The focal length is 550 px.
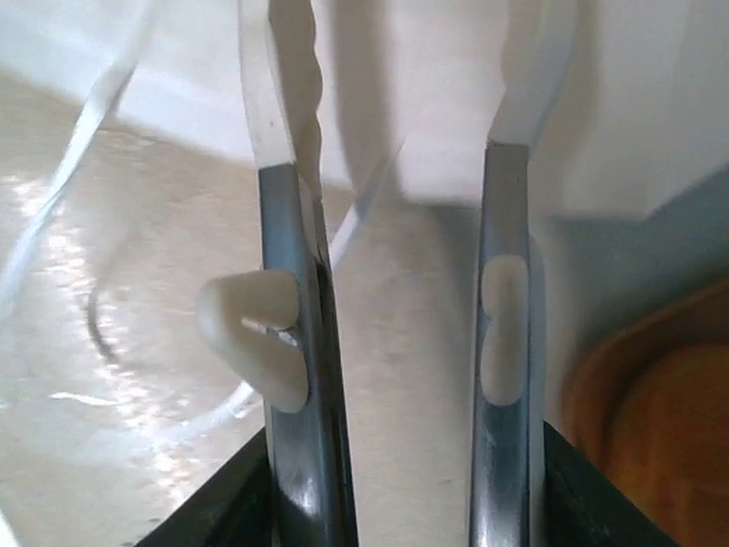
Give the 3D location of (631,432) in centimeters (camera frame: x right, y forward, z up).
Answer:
(9.1, 18.3, -5.4)

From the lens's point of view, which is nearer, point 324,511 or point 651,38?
point 324,511

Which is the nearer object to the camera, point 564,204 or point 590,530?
point 590,530

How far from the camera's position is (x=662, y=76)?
0.196 m

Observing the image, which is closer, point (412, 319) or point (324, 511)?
point (324, 511)

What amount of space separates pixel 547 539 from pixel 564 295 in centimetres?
12.9

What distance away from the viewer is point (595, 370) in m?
0.193

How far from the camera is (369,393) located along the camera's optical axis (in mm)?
194

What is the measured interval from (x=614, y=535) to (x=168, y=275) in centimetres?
15.7

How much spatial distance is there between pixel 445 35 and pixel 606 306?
11.4cm

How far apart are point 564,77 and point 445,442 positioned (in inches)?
5.41

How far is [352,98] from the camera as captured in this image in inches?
7.31

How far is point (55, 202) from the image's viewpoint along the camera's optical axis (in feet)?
0.588

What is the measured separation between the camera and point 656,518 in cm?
17.0

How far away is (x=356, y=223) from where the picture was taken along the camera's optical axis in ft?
0.621

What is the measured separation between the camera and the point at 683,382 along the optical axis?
0.580 ft

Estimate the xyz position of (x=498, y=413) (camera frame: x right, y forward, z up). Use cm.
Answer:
(1.9, 7.9, -2.0)

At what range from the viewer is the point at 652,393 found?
183 mm

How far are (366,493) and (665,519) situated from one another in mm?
98

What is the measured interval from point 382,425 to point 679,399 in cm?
10.0

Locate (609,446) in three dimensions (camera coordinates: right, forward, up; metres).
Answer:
(0.088, 0.194, -0.062)
